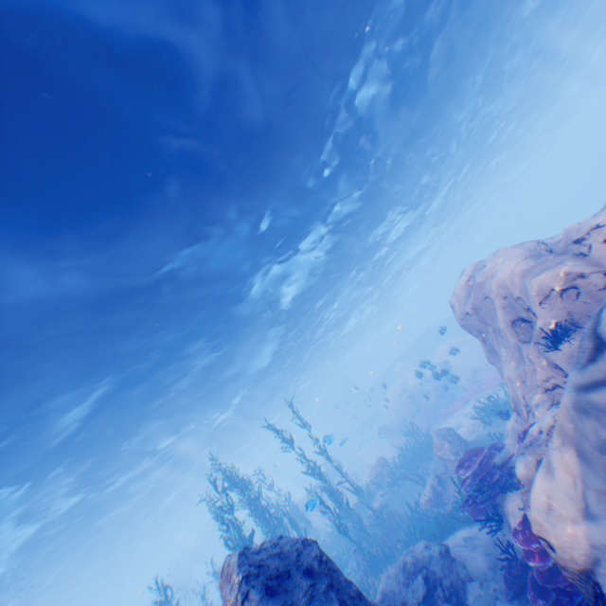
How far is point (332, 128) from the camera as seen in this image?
11.7 metres

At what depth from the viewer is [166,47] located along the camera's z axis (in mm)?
6469

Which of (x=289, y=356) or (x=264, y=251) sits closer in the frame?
(x=264, y=251)

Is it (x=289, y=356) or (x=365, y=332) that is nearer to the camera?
(x=289, y=356)

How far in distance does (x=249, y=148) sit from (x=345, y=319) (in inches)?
1013

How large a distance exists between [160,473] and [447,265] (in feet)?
201

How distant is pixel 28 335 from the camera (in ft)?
28.7

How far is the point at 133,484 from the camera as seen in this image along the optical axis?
22.5 meters

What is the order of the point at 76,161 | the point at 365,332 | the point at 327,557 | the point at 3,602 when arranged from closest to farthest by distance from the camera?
the point at 327,557 < the point at 76,161 < the point at 3,602 < the point at 365,332

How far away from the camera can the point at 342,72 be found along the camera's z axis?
401 inches

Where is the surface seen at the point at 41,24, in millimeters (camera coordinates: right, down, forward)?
(-4401, -4688, 5094)

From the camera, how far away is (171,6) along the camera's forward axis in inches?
240

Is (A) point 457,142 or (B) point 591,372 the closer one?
(B) point 591,372

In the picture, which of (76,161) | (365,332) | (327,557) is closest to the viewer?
(327,557)

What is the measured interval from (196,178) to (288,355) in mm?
20744

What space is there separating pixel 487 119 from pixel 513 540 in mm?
26665

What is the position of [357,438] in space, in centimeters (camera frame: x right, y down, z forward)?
(808, 2017, 4497)

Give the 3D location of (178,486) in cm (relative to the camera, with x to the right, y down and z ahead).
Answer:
(-1321, 1944, 3216)

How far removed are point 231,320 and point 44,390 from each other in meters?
8.00

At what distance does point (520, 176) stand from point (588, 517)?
62.9m

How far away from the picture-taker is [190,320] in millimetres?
13703

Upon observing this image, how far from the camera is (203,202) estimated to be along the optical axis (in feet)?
32.2

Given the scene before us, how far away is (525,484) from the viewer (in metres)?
5.30
